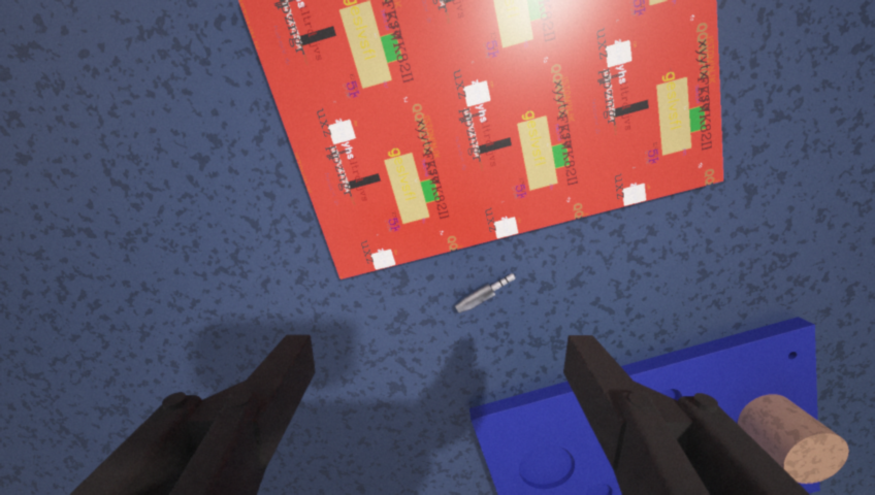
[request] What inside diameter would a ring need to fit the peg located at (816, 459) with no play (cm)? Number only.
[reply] 3.3
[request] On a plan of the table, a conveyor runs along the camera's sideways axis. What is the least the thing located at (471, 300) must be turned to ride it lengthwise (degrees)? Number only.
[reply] 33
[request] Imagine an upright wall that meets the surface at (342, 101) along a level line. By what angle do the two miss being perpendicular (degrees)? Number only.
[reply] 0
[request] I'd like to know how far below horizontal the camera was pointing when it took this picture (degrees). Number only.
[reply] 74
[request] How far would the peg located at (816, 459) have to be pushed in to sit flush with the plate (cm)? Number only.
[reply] 3.0
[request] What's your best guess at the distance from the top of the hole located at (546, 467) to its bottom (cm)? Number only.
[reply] 0.3
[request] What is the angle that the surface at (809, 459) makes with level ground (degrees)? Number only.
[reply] 0
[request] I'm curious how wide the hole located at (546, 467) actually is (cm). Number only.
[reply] 3.5
